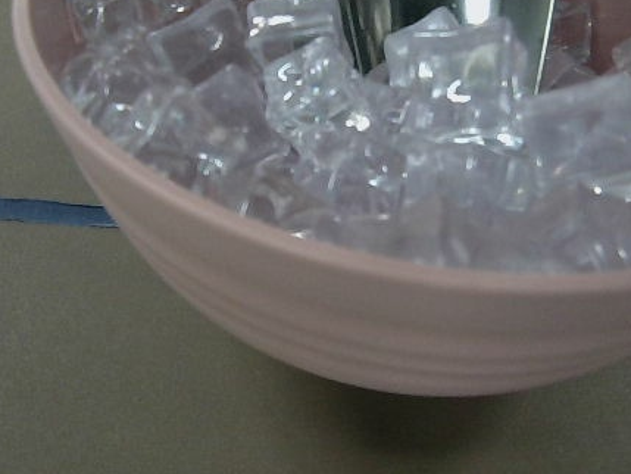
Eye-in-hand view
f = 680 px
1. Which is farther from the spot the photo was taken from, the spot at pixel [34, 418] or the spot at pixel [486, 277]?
spot at pixel [34, 418]
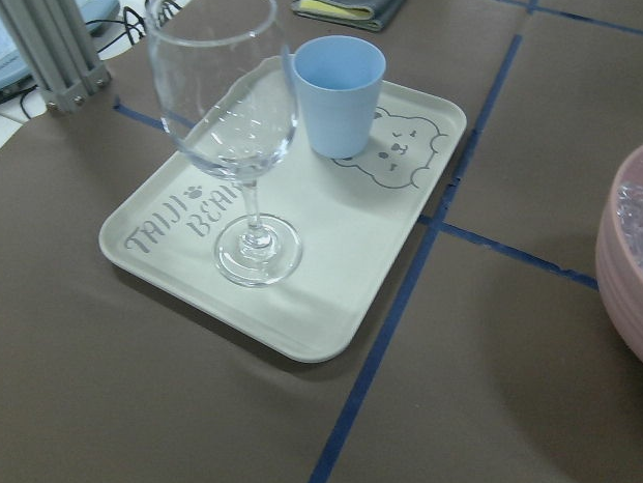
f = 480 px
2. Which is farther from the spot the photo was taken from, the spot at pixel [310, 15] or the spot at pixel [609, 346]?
spot at pixel [310, 15]
